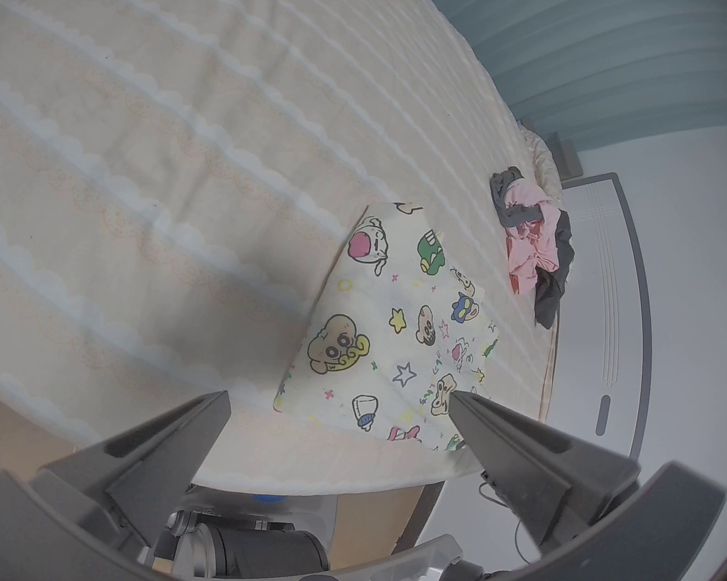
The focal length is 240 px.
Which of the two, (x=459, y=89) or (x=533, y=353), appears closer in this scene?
(x=459, y=89)

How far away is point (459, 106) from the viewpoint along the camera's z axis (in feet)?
1.464

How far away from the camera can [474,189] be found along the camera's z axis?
1.395 feet

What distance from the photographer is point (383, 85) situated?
0.902 feet

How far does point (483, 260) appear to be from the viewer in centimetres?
42.3

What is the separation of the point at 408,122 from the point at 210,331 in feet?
1.174

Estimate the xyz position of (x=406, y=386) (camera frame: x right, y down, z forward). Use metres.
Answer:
(0.040, 0.087, 0.212)

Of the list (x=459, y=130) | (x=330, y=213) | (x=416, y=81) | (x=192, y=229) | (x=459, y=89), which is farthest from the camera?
(x=459, y=89)

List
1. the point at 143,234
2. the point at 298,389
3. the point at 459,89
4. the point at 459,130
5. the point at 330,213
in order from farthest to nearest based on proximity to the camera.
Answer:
the point at 459,89, the point at 459,130, the point at 330,213, the point at 298,389, the point at 143,234

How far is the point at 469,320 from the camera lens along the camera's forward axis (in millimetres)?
325

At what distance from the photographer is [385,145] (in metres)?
0.266

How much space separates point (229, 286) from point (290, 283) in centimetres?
4.7

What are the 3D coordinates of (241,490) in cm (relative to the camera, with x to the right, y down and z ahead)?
(-9.3, 16.4, 14.6)

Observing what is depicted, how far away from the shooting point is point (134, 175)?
4.16 inches

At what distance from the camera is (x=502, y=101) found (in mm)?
785

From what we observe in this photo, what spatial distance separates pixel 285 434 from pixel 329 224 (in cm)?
18.2

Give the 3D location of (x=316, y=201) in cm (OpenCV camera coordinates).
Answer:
(-4.0, -7.8, 19.9)

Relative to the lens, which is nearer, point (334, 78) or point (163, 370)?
point (163, 370)

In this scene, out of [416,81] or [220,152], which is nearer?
[220,152]

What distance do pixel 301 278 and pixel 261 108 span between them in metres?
0.156

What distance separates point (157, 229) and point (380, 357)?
0.611 feet

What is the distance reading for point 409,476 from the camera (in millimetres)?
280

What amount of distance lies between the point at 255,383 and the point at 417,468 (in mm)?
270
